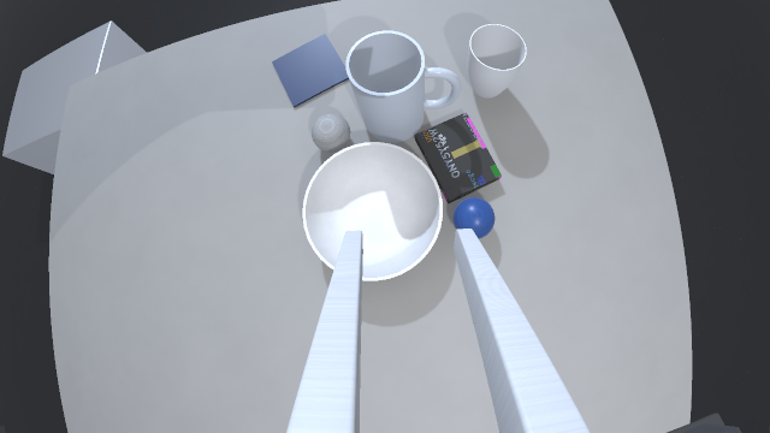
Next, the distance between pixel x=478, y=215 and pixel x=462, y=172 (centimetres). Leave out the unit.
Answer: 6
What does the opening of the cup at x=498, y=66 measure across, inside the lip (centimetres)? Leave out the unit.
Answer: 6
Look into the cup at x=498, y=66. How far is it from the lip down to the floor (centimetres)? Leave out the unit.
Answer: 8
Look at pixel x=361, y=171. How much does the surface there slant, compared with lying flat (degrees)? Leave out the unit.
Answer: 41
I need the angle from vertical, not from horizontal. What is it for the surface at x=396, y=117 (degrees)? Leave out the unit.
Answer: 0
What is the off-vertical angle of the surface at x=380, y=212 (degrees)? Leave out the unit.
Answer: 90
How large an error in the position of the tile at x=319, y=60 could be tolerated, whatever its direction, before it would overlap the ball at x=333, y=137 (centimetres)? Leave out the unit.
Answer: 5
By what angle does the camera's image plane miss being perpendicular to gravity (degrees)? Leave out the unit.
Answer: 11
